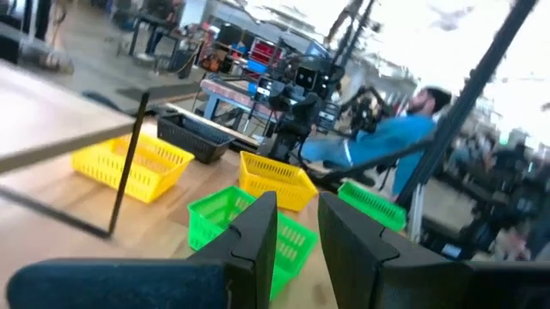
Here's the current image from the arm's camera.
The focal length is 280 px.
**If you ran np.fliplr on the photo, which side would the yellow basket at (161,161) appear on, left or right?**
right

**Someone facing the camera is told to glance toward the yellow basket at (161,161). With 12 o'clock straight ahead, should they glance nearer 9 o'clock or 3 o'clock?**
3 o'clock

